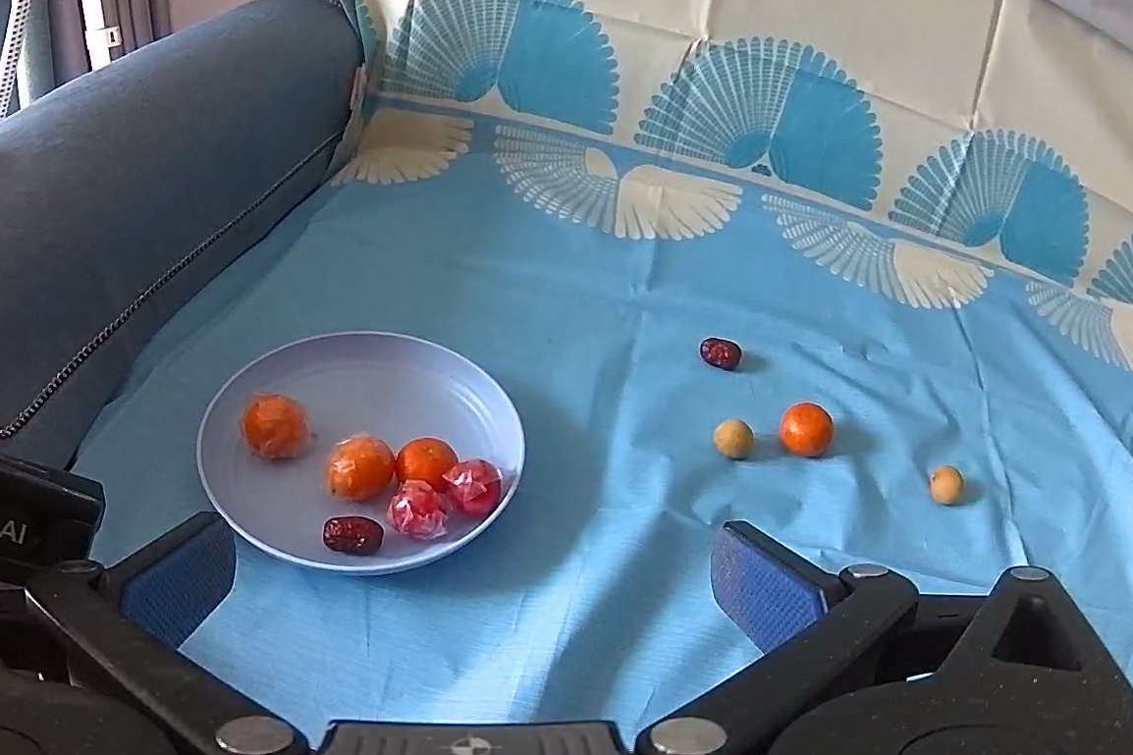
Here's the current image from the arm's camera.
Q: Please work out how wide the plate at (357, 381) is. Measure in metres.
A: 0.194
